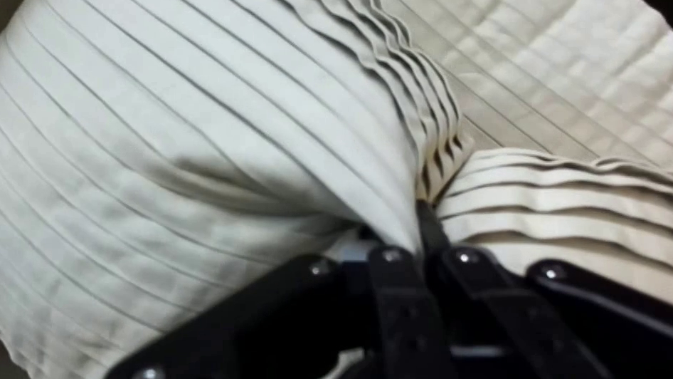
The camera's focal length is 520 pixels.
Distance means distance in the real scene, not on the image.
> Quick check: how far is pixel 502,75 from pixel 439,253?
Around 19.0 cm.
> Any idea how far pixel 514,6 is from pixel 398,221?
Around 21.0 cm.
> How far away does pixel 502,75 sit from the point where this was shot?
Around 29.7 cm.
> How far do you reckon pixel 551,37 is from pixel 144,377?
Around 28.4 cm.
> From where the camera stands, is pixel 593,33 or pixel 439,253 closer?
Pixel 439,253.
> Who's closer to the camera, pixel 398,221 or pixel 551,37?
Pixel 398,221.
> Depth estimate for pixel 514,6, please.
Around 30.1 cm.
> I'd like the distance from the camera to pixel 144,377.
Around 8.5 cm.
